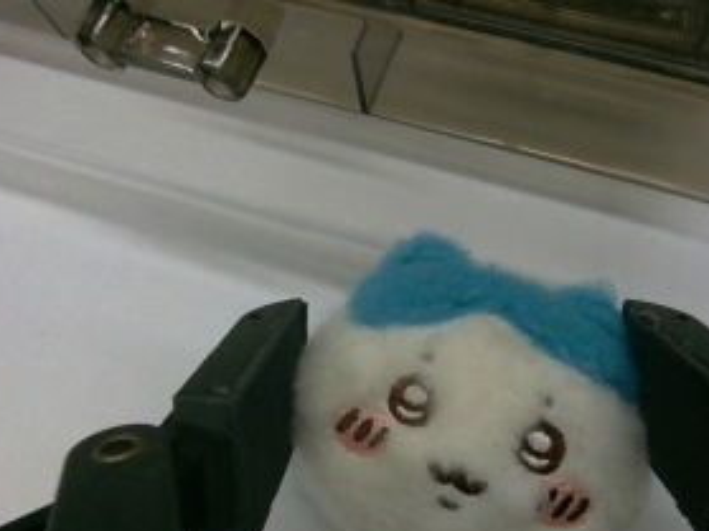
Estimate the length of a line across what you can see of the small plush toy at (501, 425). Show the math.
Actual size ≈ 5.1 cm
Edge pixels: (299, 367), (646, 468)
Apparent size = √((646 - 299)² + (468 - 367)²) = 361 px
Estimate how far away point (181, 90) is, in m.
0.160
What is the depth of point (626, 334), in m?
0.083
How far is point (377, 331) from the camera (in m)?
0.078
